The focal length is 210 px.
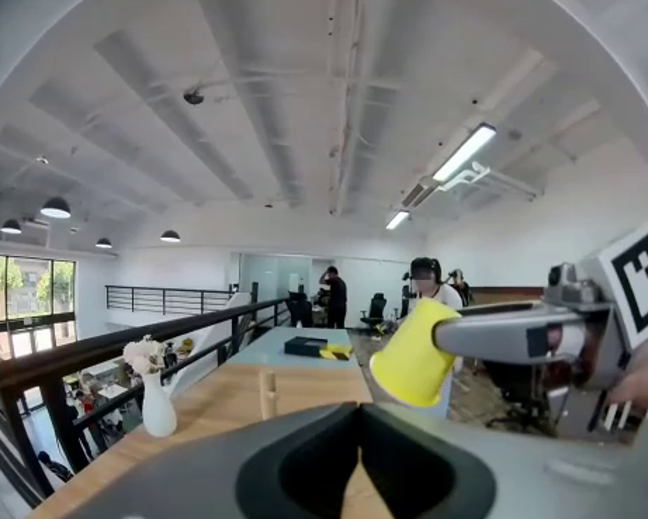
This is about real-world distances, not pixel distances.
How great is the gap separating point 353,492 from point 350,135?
3.60 meters

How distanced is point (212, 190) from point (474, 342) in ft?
22.25

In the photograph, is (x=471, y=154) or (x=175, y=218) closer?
(x=471, y=154)

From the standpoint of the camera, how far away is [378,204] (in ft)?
17.45

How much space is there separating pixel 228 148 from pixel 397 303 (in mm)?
5634

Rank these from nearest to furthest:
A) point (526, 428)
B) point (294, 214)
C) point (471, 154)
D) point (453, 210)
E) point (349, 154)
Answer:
1. point (526, 428)
2. point (471, 154)
3. point (349, 154)
4. point (453, 210)
5. point (294, 214)

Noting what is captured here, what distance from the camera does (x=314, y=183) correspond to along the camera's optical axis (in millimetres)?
5101

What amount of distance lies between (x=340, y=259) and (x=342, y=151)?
10.475ft

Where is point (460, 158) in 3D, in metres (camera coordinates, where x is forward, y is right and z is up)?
(2.206, 1.597, 1.303)

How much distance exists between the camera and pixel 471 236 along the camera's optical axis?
396.7cm

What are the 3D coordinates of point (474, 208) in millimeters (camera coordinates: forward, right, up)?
(3927, 3182, 1215)

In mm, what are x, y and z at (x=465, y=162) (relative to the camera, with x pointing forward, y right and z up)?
(2268, 1725, 1300)

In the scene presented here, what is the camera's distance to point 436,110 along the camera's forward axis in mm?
2265

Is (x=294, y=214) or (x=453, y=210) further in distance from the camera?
(x=294, y=214)

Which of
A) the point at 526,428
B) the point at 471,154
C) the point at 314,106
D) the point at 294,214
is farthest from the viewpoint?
the point at 294,214

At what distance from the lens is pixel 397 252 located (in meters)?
5.95

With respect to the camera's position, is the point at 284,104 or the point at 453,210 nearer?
the point at 284,104

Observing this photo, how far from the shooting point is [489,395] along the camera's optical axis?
177.3cm

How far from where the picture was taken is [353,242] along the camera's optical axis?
599.8 centimetres

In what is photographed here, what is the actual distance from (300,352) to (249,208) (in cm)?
553.1

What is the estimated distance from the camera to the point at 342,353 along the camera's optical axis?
4.203 ft

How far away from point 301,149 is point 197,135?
1965mm

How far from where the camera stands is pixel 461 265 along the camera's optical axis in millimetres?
4215
